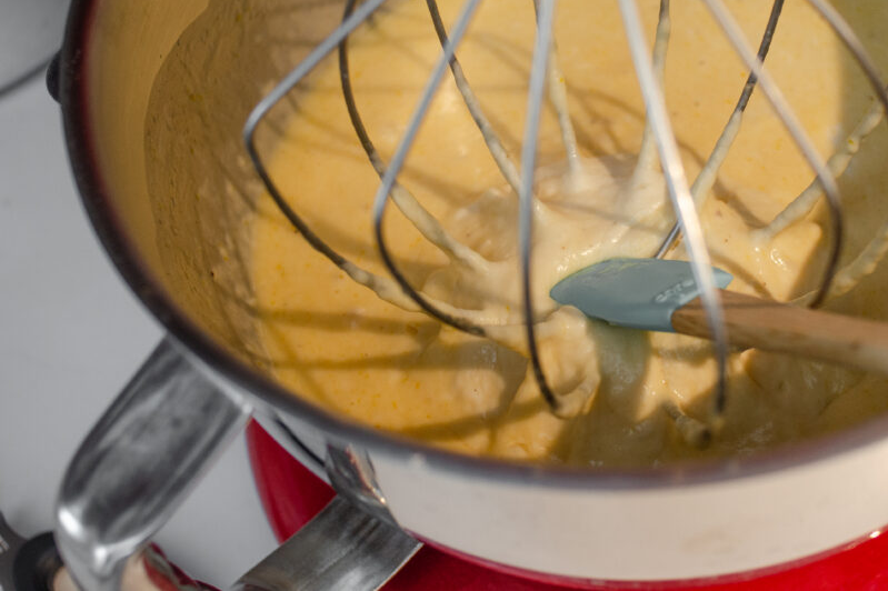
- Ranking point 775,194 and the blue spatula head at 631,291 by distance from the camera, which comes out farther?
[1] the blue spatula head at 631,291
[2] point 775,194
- 2
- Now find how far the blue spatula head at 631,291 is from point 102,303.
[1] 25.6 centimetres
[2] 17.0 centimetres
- 2
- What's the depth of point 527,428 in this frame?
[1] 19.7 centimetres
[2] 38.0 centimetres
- 2
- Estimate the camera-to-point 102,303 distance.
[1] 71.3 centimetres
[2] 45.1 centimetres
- 2
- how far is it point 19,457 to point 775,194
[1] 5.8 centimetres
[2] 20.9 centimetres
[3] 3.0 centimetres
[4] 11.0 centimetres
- 2
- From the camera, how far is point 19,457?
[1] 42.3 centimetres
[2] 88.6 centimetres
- 1
